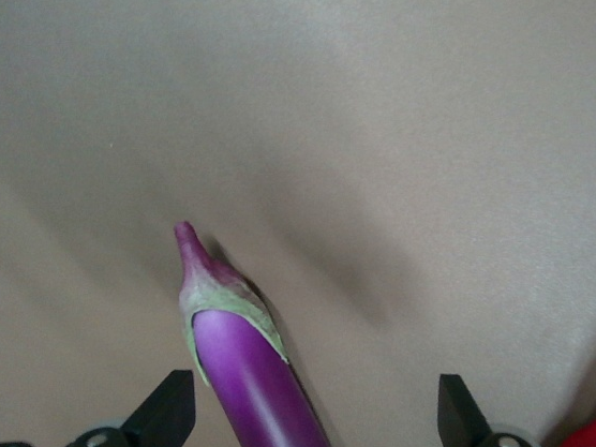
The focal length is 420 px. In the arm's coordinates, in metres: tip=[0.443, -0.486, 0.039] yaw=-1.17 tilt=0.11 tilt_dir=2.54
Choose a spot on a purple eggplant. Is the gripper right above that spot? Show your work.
Purple eggplant: at (255, 397)
Spot straight below the gripper: (331, 350)
Gap right in the image: about -0.028 m
Gap up in the image: about -0.005 m
Image right, in the arm's axes = (cos(yaw), sin(yaw)) = (cos(-1.17), sin(-1.17)) = (0.390, -0.921)
Image up, in the arm's axes = (-sin(yaw), cos(yaw)) = (0.921, 0.390)
Move = gap right * image right + gap up * image up = -0.028 * (0.390, -0.921) + (-0.005) * (0.921, 0.390) = (-0.016, 0.024) m
New position = tip + move = (0.443, -0.486) + (-0.016, 0.024) = (0.427, -0.462) m
Length of the move = sqrt((-0.016)^2 + 0.024^2) = 0.029 m
Lined up (within 0.02 m)? 0.029 >= 0.02, so no
